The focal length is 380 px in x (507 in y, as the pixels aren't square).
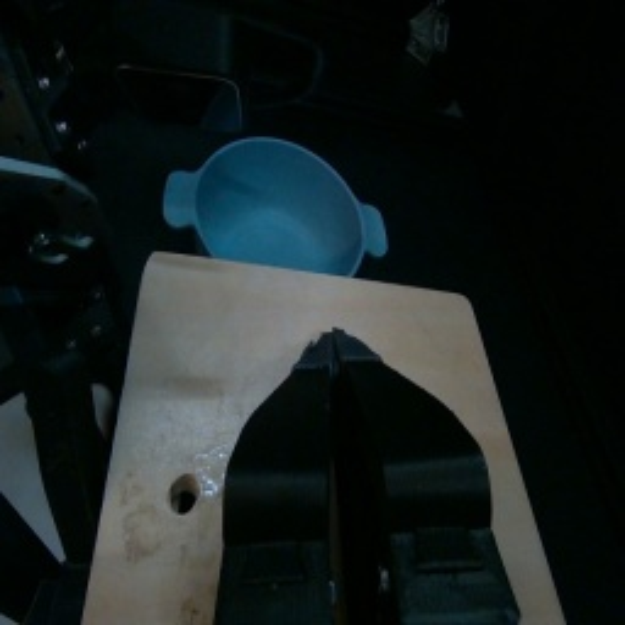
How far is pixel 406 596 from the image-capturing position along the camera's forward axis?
0.215ft

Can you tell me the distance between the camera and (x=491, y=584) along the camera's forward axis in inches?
2.59

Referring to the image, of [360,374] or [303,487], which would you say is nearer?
[303,487]

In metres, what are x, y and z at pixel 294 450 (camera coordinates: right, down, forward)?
(-0.004, 0.021, 0.078)

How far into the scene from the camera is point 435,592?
6.5 centimetres

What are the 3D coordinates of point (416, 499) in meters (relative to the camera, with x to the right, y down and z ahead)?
(0.019, 0.026, 0.071)

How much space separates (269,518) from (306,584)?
0.011m

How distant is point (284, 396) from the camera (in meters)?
0.097

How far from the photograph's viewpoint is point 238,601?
0.065m

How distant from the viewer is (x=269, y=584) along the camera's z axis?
67 millimetres

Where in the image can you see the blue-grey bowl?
(274, 208)

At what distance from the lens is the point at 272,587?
0.220ft

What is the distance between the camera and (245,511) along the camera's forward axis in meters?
0.071

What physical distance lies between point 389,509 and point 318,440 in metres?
0.018

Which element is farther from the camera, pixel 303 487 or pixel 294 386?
pixel 294 386

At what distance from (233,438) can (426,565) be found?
0.076 metres
